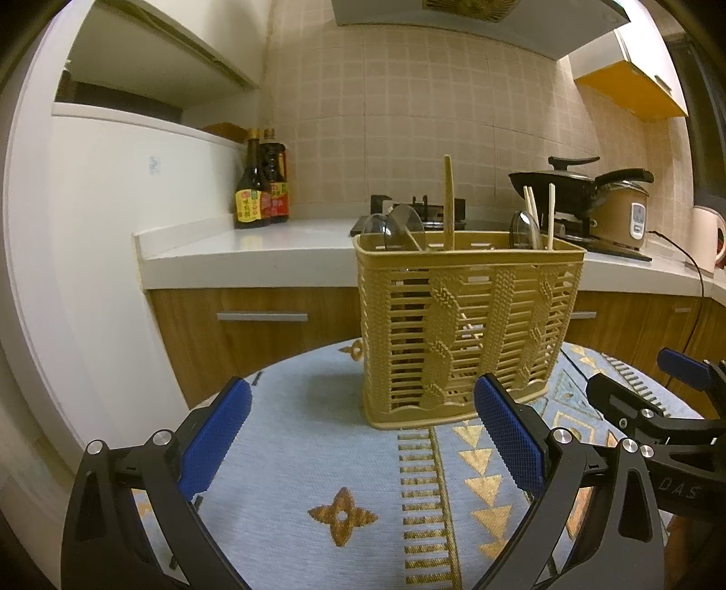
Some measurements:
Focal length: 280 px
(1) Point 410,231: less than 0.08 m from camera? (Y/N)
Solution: N
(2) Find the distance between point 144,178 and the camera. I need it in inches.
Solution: Around 12.9 in
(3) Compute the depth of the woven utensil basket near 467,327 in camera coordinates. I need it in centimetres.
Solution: Around 17.8 cm
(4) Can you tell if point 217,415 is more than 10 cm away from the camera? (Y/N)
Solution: N
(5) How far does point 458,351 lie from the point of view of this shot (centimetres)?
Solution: Around 18.5 cm
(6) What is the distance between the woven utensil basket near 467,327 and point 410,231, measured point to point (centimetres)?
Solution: Around 7.9 cm
